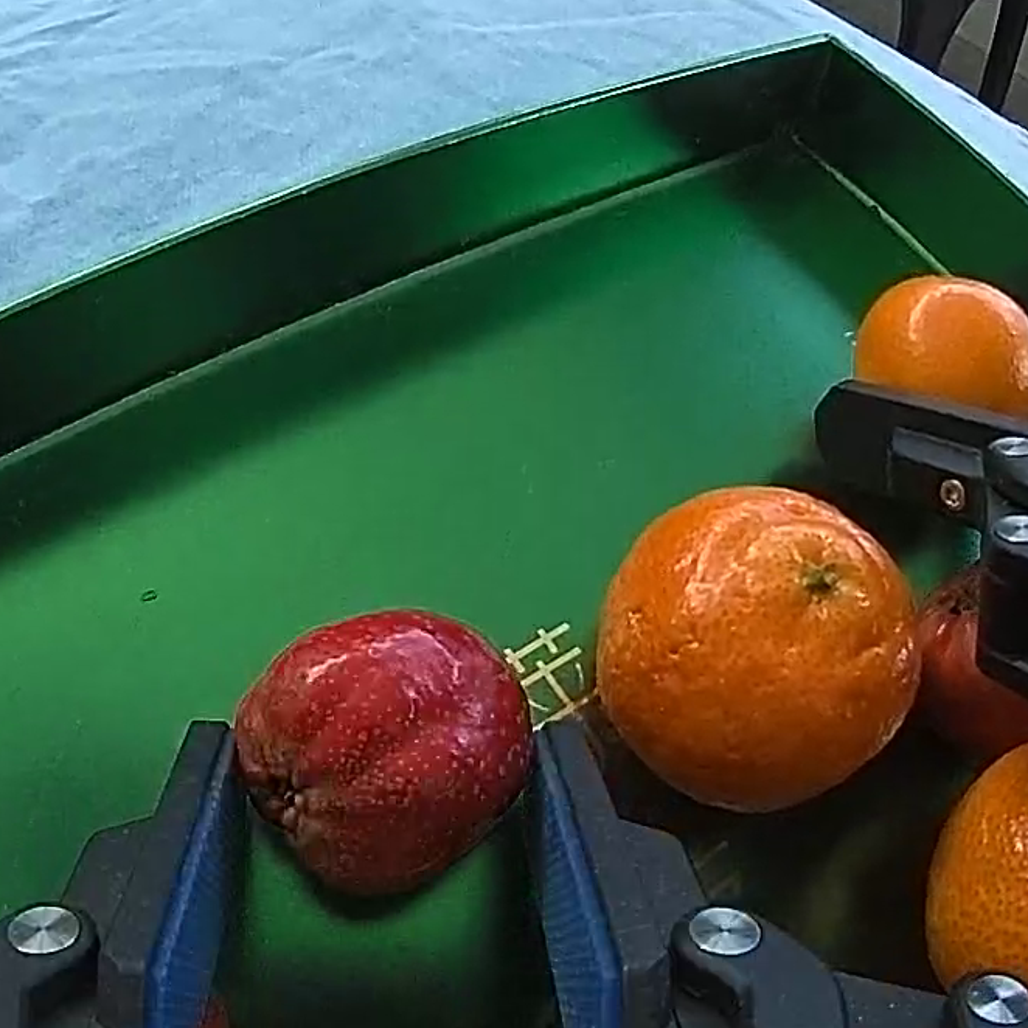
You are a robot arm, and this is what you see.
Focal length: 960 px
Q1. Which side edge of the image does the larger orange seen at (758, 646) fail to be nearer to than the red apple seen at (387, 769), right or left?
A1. left

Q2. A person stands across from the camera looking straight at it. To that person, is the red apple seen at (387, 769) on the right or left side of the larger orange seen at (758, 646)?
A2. right

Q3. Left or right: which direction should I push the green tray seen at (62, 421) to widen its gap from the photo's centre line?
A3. left

